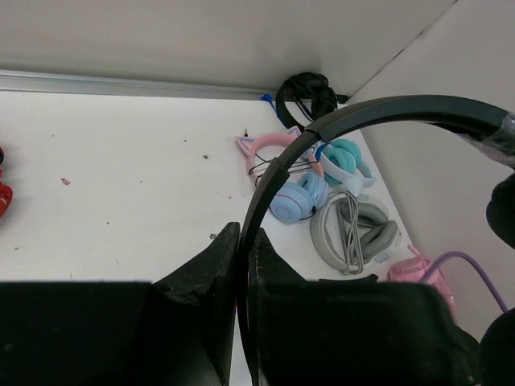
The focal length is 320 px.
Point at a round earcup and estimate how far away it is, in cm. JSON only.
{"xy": [292, 204], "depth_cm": 61.4}
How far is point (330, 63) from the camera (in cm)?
80.3
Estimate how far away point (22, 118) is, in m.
0.50
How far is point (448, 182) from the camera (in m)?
0.78
